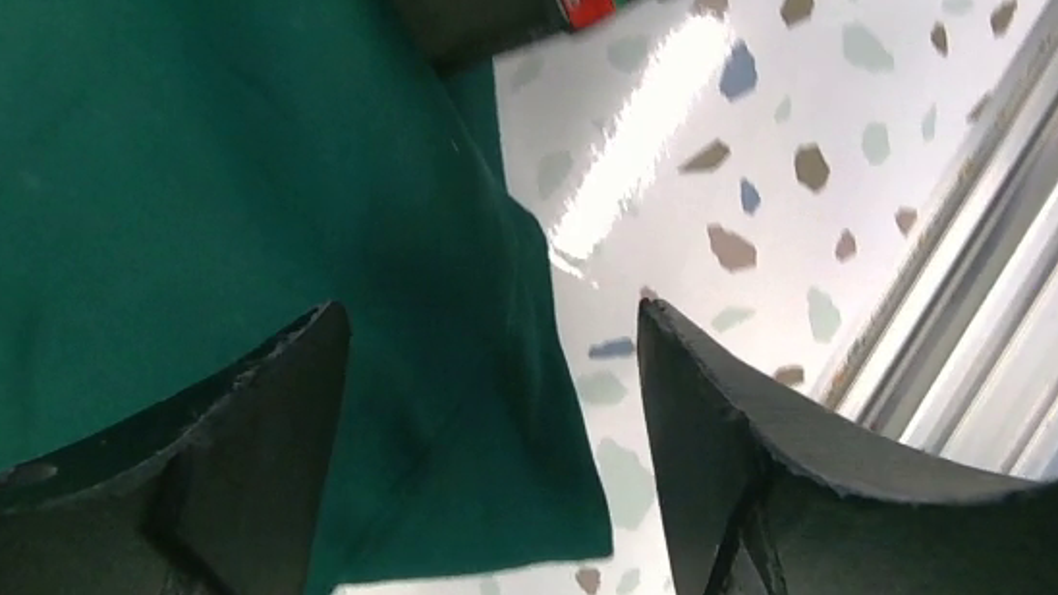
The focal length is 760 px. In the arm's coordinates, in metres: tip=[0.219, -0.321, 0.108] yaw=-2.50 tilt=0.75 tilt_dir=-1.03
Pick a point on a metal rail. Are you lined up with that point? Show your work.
Metal rail: at (1006, 279)
Where the gripper would land if lowered straight down: (486, 277)
Error right in the image ≈ 0.194 m
Error up in the image ≈ -0.021 m
Image right, in the arm's axes = (cos(yaw), sin(yaw)) = (cos(-2.50), sin(-2.50)) = (-0.801, -0.598)
Image up, in the arm's axes = (-sin(yaw), cos(yaw)) = (0.598, -0.801)
Move = error right · image right + error up · image up = 0.194 · (-0.801, -0.598) + (-0.021) · (0.598, -0.801) = (-0.168, -0.099) m
Target = tip + move = (0.219, -0.321) + (-0.168, -0.099) = (0.051, -0.420) m
Length of the move = √((-0.168)² + (-0.099)²) = 0.195 m
Lined up (within 0.02 m)? 0.195 ≥ 0.02, so no
